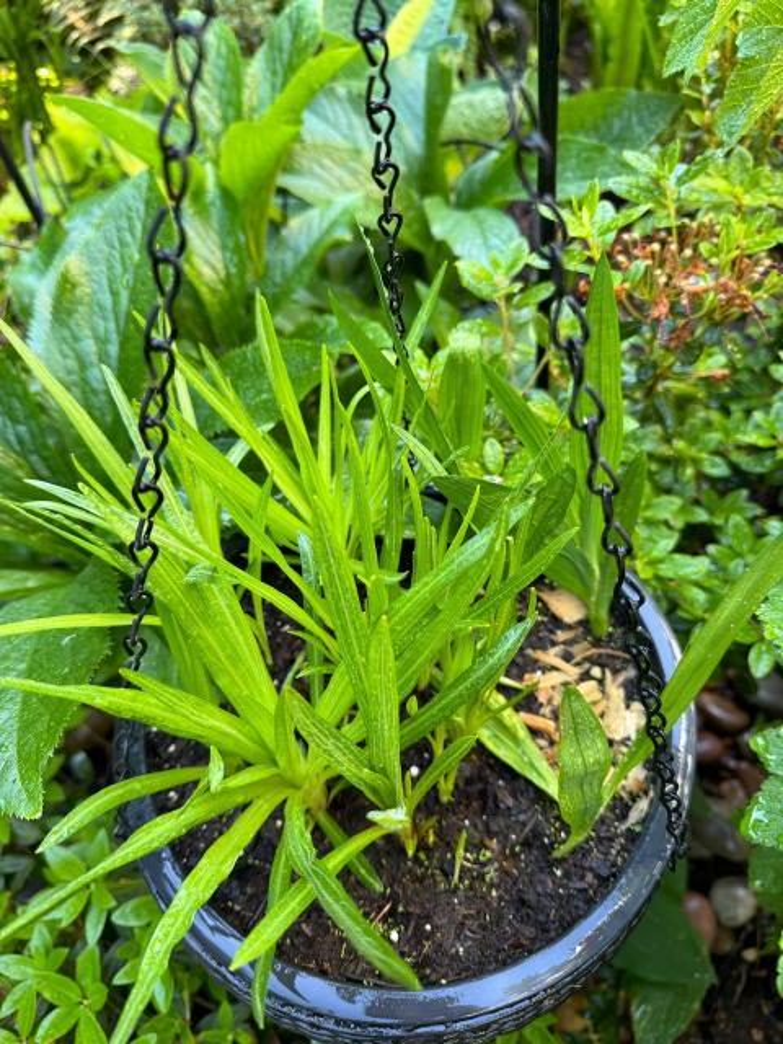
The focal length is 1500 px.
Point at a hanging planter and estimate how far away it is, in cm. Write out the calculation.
Location: (457, 999)
Opposite edges: (207, 969), (653, 891)
Apparent span = sqrt((653 - 207)^2 + (969 - 891)^2) = 453 px
Actual span: about 23.0 cm
Depth = focal length * actual span / apparent span = 1500 * 23.0 / 453 = 76.2 cm
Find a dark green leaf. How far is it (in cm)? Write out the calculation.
Location: (579, 765)
Opposite edges: (570, 850), (579, 692)
Apparent span = sqrt((579 - 570)^2 + (850 - 692)^2) = 158 px
Actual span: about 8.1 cm
Depth = focal length * actual span / apparent span = 1500 * 8.1 / 158 = 76.9 cm
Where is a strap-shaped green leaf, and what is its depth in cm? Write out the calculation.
Location: (384, 710)
Opposite edges: (379, 620), (392, 803)
Apparent span = sqrt((392 - 379)^2 + (803 - 620)^2) = 183 px
Actual span: about 8.8 cm
Depth = focal length * actual span / apparent span = 1500 * 8.8 / 183 = 72.1 cm
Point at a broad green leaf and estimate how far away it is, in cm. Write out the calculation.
Location: (100, 305)
Opposite edges: (80, 403), (126, 181)
Apparent span = sqrt((126 - 80)^2 + (403 - 181)^2) = 227 px
Actual span: about 15.5 cm
Depth = focal length * actual span / apparent span = 1500 * 15.5 / 227 = 102.4 cm
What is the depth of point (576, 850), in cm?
83.2
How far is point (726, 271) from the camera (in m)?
0.93
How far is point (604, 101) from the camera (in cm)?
129.1
